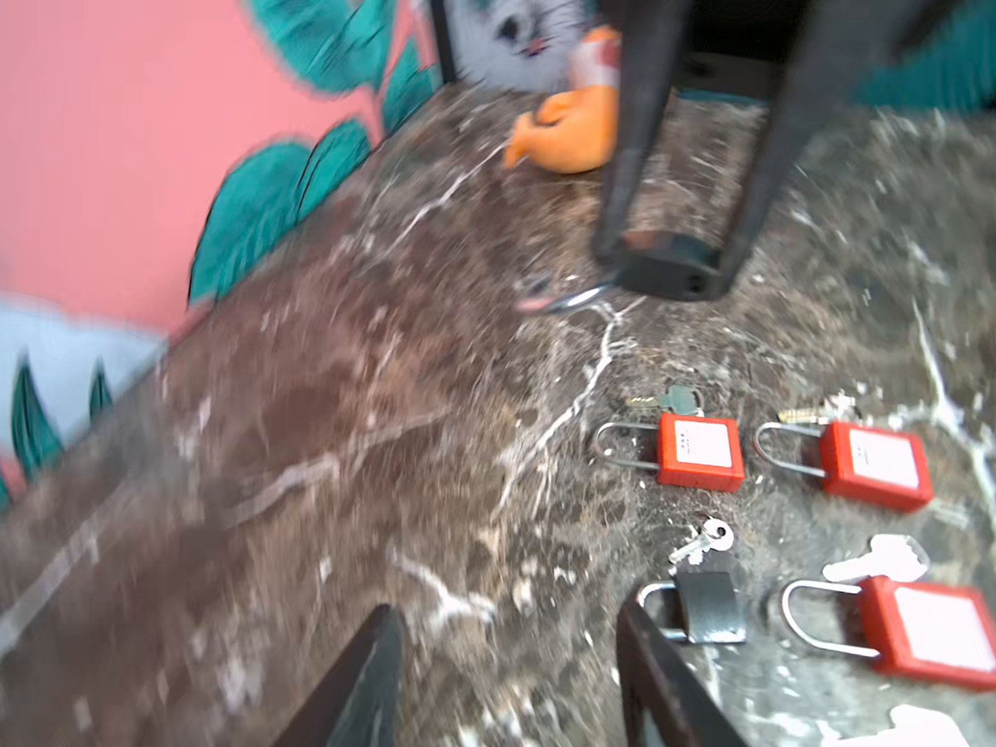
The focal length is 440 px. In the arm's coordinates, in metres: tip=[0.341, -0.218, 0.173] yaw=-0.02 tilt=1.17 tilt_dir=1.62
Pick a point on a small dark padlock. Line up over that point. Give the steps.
Small dark padlock: at (709, 604)
Spot straight below the gripper: (549, 706)
Error right in the image ≈ 0.086 m
Error up in the image ≈ 0.038 m
Image right, in the arm's axes = (cos(yaw), sin(yaw)) = (cos(-0.02), sin(-0.02)) = (1.000, -0.020)
Image up, in the arm's axes = (-sin(yaw), cos(yaw)) = (0.020, 1.000)
Move = error right × image right + error up × image up = 0.086 × (1.000, -0.020) + 0.038 × (0.020, 1.000) = (0.087, 0.036) m
Goal = tip + move = (0.341, -0.218) + (0.087, 0.036) = (0.428, -0.182) m
Distance to move = √(0.087² + 0.036²) = 0.094 m
Lined up before the move (within 0.02 m)? 0.094 ≥ 0.02, so no
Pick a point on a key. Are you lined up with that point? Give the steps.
Key: at (895, 557)
Spot straight below the gripper: (549, 706)
Error right in the image ≈ 0.193 m
Error up in the image ≈ 0.059 m
Image right, in the arm's axes = (cos(yaw), sin(yaw)) = (cos(-0.02), sin(-0.02)) = (1.000, -0.020)
Image up, in the arm's axes = (-sin(yaw), cos(yaw)) = (0.020, 1.000)
Move = error right × image right + error up × image up = 0.193 × (1.000, -0.020) + 0.059 × (0.020, 1.000) = (0.194, 0.055) m
Goal = tip + move = (0.341, -0.218) + (0.194, 0.055) = (0.535, -0.163) m
Distance to move = √(0.194² + 0.055²) = 0.202 m
Lined up (within 0.02 m)? 0.202 ≥ 0.02, so no
